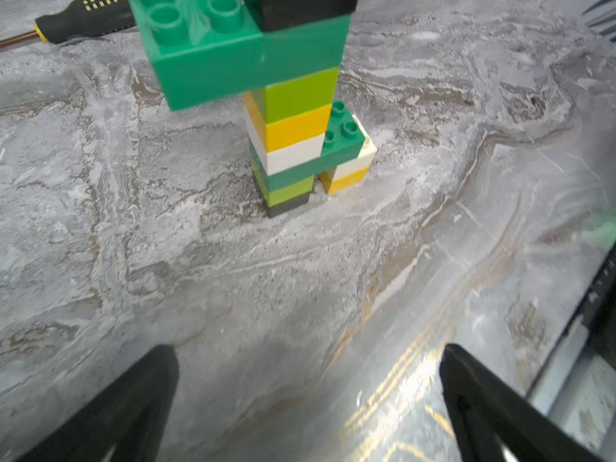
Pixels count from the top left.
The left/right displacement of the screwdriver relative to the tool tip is 0.179 m left.
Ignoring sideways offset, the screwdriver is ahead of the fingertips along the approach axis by 0.219 m.
